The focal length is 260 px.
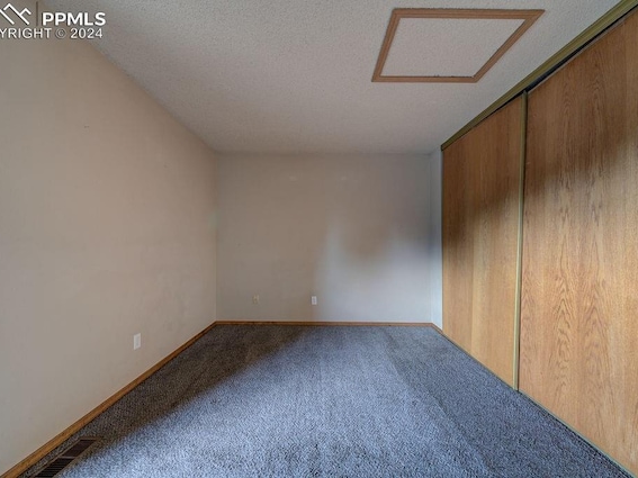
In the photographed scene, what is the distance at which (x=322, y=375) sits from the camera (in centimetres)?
228

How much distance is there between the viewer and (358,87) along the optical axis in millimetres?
2023

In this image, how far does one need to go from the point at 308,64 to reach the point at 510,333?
2.53 meters

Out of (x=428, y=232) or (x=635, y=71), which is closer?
(x=635, y=71)

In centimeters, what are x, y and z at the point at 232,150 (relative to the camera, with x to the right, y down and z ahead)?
(-115, -119, 353)

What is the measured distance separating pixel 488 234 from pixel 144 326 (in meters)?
3.10

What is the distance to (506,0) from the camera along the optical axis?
128cm

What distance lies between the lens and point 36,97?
4.59 ft

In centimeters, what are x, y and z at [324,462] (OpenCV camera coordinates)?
(3, 118, 139)

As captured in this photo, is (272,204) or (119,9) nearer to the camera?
(119,9)

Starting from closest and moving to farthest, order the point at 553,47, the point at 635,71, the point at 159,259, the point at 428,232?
the point at 635,71, the point at 553,47, the point at 159,259, the point at 428,232

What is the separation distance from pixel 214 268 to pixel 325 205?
68.9 inches

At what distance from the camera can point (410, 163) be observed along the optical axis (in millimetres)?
3620

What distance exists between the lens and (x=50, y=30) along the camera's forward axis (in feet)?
4.78

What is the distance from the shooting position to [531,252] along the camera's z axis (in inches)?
73.7

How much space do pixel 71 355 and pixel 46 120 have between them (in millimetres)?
1326

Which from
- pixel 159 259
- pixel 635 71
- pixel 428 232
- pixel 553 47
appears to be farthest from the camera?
pixel 428 232

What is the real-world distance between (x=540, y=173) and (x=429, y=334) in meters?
2.21

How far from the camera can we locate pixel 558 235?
1.64 meters

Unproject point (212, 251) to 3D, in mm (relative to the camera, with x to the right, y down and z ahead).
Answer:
(-1427, 164, 3571)

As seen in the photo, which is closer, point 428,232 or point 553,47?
point 553,47

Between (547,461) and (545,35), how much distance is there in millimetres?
2373

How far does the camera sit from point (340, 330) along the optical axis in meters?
3.42
